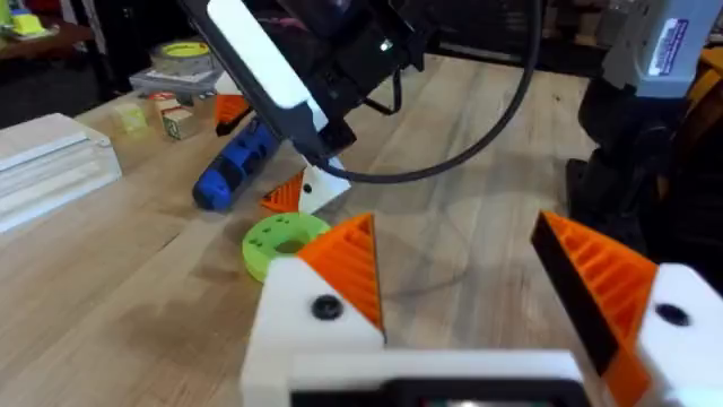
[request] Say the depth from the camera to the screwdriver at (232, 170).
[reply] Around 46 centimetres
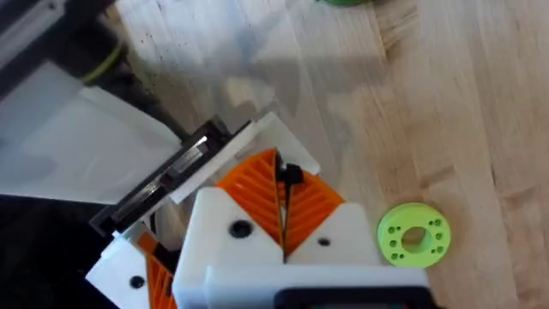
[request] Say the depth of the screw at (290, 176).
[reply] Around 18 centimetres
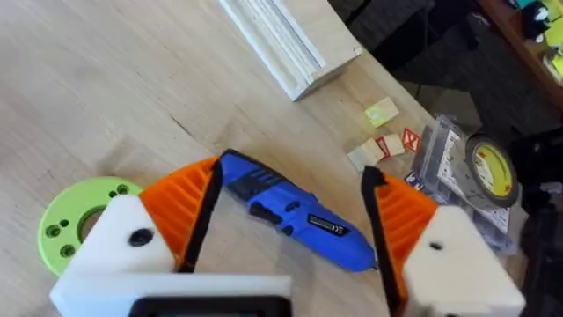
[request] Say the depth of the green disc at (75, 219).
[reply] Around 26 centimetres
